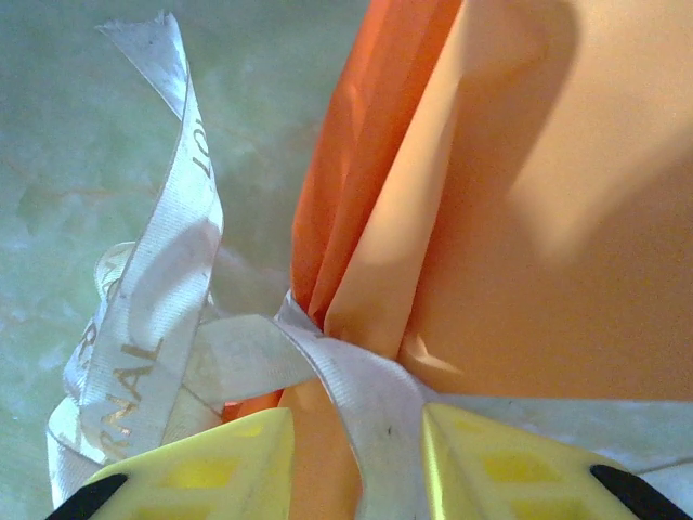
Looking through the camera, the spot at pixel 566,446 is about 0.070 metres away.
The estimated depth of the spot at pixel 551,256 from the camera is 0.091 metres.
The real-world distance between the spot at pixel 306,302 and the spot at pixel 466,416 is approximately 0.059 metres.
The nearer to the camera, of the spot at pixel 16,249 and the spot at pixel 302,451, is the spot at pixel 302,451.
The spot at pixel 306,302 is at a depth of 0.126 metres.
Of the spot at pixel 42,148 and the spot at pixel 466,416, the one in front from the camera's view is the spot at pixel 466,416.
